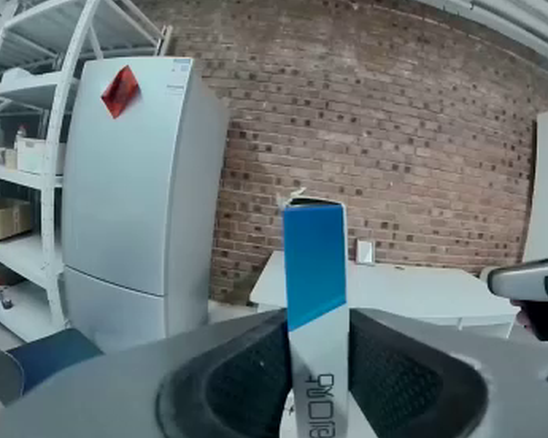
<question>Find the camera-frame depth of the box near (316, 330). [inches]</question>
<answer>3.7 inches.</answer>
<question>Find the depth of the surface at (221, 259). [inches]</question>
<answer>56.2 inches.</answer>
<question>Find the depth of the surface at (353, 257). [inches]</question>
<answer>51.7 inches.</answer>
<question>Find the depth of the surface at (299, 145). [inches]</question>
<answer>50.2 inches.</answer>
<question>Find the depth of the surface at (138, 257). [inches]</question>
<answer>32.4 inches.</answer>
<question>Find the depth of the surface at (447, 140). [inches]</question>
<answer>45.6 inches.</answer>
